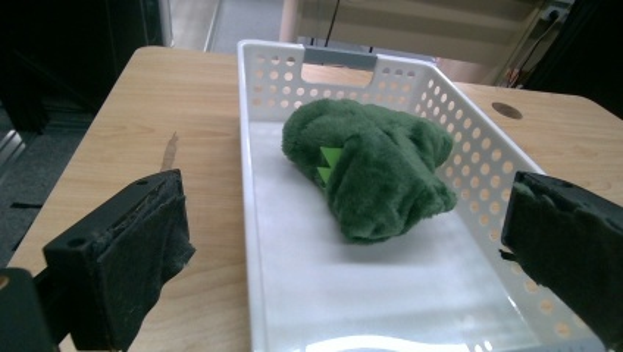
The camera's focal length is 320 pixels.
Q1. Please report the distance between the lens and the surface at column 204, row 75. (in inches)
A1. About 16.0 in

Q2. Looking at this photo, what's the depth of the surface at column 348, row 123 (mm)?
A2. About 252 mm

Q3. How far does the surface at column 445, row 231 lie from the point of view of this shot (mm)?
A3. About 280 mm

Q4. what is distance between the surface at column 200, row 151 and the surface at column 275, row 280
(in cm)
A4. About 14.7 cm

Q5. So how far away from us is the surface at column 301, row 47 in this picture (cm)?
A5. About 31.4 cm

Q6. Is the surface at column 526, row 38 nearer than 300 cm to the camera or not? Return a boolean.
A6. True

